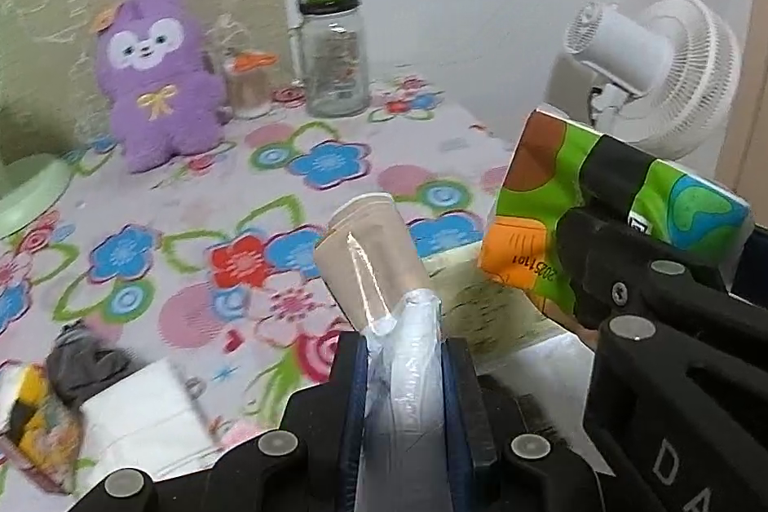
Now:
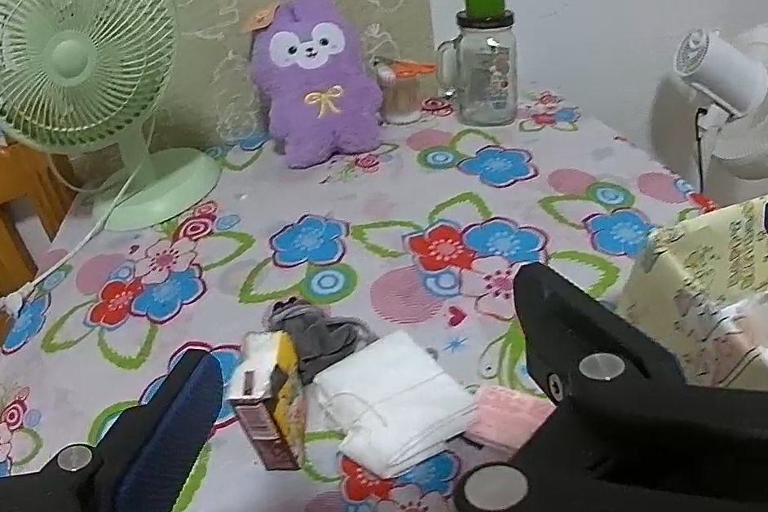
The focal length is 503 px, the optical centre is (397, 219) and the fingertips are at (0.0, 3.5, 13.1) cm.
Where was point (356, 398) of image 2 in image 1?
[105, 431]
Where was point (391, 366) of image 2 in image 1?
[143, 400]
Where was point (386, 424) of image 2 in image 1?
[123, 461]
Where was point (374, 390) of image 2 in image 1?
[121, 425]
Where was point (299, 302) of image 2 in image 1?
[82, 325]
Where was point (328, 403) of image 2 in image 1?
[89, 432]
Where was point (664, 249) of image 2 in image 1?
[426, 284]
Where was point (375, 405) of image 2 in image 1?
[119, 440]
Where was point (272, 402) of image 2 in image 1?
[16, 434]
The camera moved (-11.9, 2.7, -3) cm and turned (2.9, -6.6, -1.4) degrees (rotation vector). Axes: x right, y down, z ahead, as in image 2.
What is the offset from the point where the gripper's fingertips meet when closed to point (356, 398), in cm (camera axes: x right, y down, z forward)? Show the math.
In image 1: (105, 431)
Lens distortion: too large to triangulate
Depth by eye ≈ 27.5 cm
Right of the camera ≈ -2.3 cm
Down from the camera ≈ 10.3 cm
From the fingertips = (right, down, depth) − fingertips = (-2.3, 10.3, 27.5) − (0.0, 3.5, 13.1) = (-2.3, 6.8, 14.4) cm
Would the fingertips close on that exact spot? no
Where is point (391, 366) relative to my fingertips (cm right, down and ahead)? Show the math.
In image 1: (143, 400)
Lens distortion: too large to triangulate
Depth by eye ≈ 29.6 cm
Right of the camera ≈ -0.3 cm
Down from the camera ≈ 8.9 cm
From the fingertips = (right, down, depth) − fingertips = (-0.3, 8.9, 29.6) − (0.0, 3.5, 13.1) = (-0.3, 5.4, 16.5) cm
Would the fingertips close on that exact spot? no
